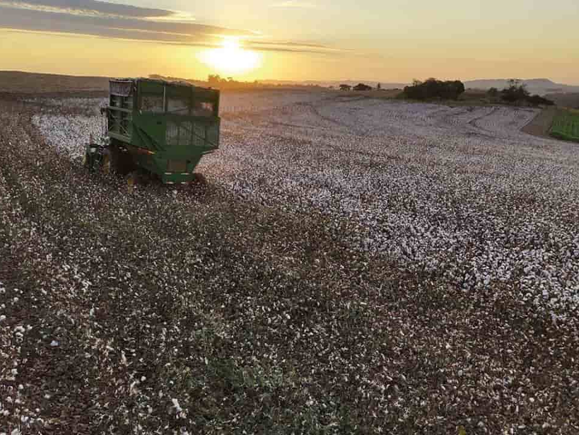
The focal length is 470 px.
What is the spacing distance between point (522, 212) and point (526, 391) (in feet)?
41.6

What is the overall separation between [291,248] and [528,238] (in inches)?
331

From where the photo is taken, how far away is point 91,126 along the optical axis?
123ft

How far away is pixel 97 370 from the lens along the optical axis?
324 inches

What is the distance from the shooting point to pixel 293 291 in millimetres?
11527

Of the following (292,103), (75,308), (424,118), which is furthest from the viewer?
(292,103)

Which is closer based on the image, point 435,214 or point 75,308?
point 75,308

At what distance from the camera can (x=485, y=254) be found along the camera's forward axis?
14.4m

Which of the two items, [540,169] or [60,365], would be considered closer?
[60,365]

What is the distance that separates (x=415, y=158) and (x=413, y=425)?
27.3 meters

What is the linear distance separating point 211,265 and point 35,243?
15.9 feet

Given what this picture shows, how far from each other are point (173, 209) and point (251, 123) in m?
34.7

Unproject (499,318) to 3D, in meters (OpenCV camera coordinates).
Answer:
(5.00, 2.40, 10.87)

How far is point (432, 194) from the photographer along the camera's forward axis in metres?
21.8

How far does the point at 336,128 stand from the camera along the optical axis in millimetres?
49805

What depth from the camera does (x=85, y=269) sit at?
38.9 ft

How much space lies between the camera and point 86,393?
25.3 ft

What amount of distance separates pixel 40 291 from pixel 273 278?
524 centimetres

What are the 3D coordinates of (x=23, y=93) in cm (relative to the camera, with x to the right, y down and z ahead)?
(-3447, -1615, 6348)

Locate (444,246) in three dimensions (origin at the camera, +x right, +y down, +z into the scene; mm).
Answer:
(5088, 937, 15026)

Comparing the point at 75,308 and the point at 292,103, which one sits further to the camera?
the point at 292,103

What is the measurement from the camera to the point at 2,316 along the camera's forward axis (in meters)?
9.46

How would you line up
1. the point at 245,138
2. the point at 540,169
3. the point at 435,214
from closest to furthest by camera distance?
1. the point at 435,214
2. the point at 540,169
3. the point at 245,138
